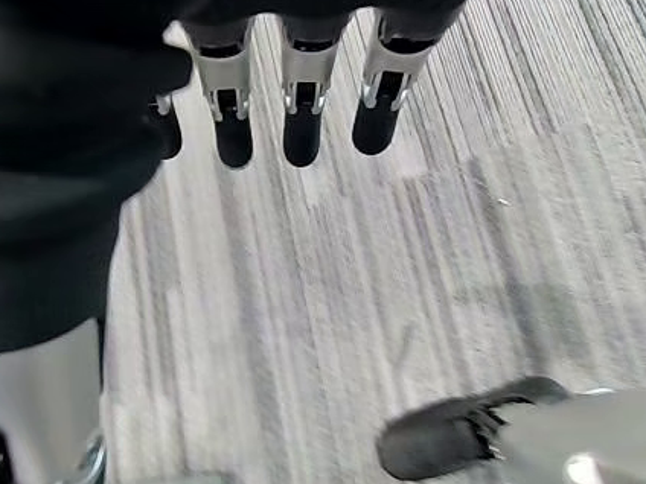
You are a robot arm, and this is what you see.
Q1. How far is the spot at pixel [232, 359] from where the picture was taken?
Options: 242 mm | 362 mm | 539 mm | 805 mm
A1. 539 mm

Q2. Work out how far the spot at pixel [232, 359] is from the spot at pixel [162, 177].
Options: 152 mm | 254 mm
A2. 254 mm

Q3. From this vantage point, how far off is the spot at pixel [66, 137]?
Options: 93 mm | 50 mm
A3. 50 mm

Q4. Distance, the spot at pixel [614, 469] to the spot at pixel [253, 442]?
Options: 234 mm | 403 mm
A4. 403 mm

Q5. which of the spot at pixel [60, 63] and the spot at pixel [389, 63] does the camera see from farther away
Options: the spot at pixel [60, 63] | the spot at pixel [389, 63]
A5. the spot at pixel [389, 63]

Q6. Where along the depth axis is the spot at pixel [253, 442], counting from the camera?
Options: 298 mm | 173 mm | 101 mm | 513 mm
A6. 513 mm

